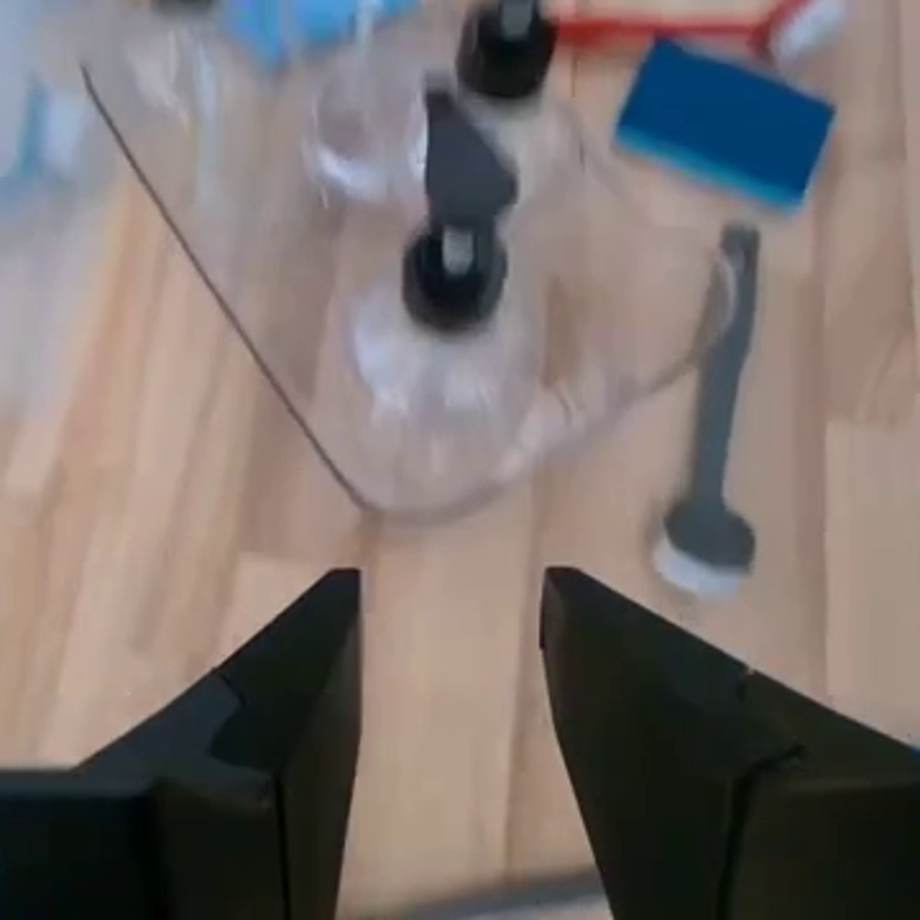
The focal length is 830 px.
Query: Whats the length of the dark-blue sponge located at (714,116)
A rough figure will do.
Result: I make the dark-blue sponge located at (714,116) about 10cm.
